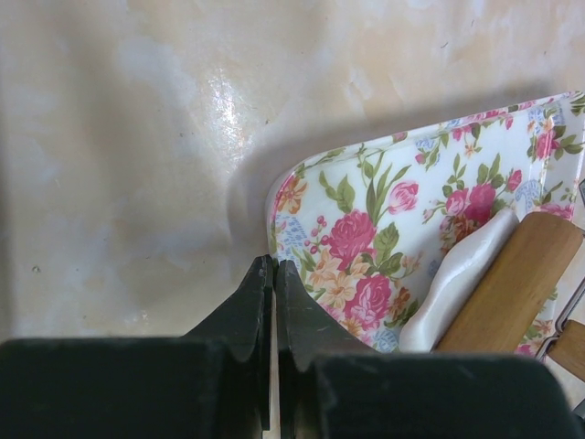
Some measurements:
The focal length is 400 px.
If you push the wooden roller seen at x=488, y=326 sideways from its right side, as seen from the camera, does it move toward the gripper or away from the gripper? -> Toward the gripper.
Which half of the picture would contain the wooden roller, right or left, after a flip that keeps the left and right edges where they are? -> Right.
